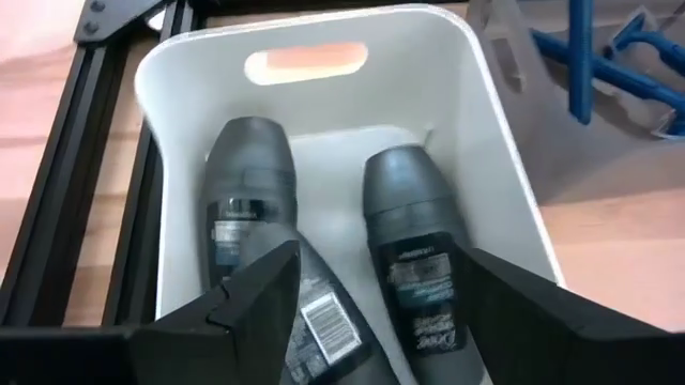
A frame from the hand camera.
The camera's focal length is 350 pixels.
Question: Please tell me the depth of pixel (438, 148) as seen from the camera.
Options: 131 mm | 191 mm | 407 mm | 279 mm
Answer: 191 mm

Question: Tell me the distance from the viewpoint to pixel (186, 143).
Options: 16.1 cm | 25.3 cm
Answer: 16.1 cm

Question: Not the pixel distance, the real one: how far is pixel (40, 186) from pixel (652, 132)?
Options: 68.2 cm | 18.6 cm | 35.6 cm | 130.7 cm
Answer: 35.6 cm

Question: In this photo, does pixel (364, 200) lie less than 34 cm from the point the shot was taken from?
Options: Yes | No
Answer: Yes

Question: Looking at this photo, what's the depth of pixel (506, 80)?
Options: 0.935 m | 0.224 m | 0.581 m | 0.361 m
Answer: 0.224 m

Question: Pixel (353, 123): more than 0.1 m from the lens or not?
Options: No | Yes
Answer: Yes

